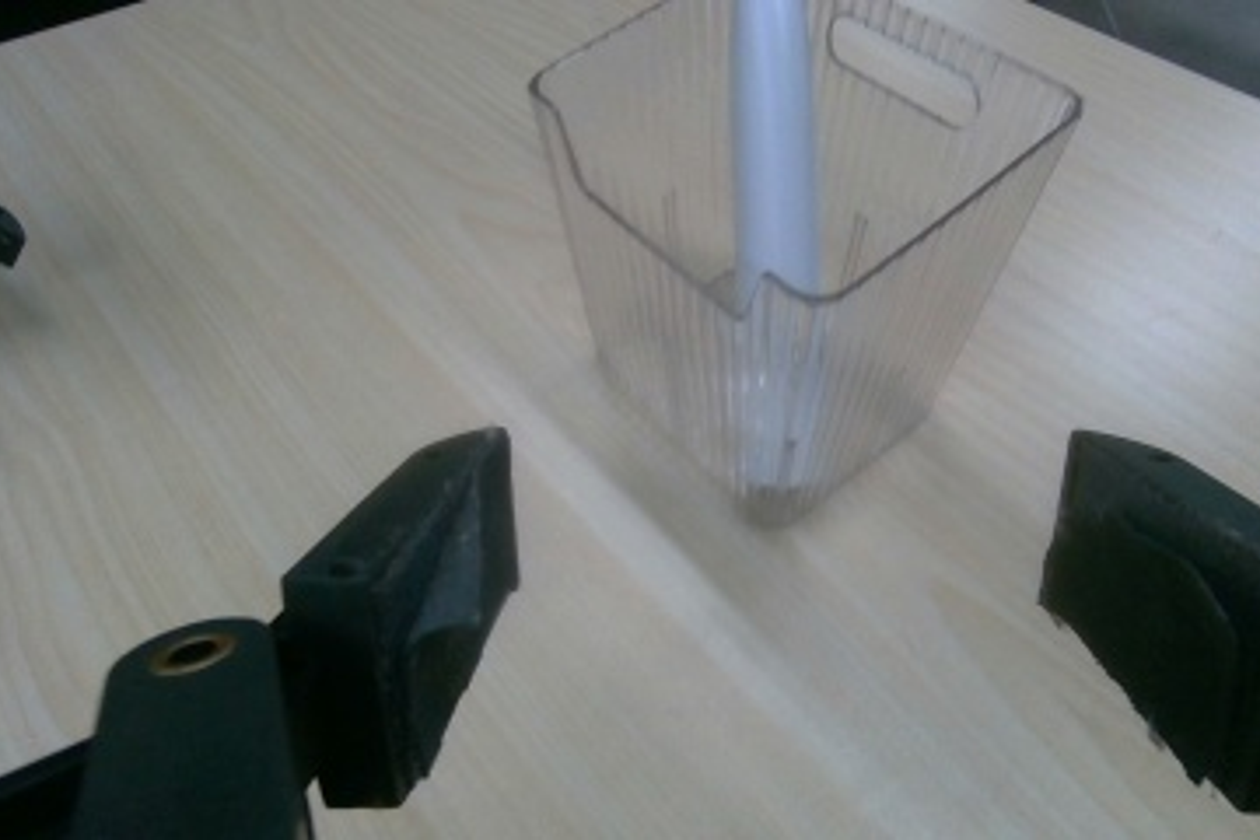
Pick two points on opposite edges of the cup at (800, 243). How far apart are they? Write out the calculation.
Physical size ≈ 13.6 cm
Endpoints: (533, 106), (969, 331)
Size in pixels = √((969 − 533)² + (331 − 106)²) = 491 px
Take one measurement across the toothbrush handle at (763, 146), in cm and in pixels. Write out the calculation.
Physical size ≈ 2.2 cm
Endpoints: (733, 146), (813, 146)
Size in pixels = 813 − 733 = 80 px
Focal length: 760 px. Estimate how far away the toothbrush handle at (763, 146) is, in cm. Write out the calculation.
Depth = focal length × physical size / size in pixels = 760 × 2.2 / 80 = 20.9 cm
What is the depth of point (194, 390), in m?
0.267
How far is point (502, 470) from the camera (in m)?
0.094
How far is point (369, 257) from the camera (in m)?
0.307
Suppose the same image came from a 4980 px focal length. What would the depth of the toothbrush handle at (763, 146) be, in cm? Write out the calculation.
Depth = focal length × physical size / size in pixels = 4980 × 2.2 / 80 = 136.9 cm
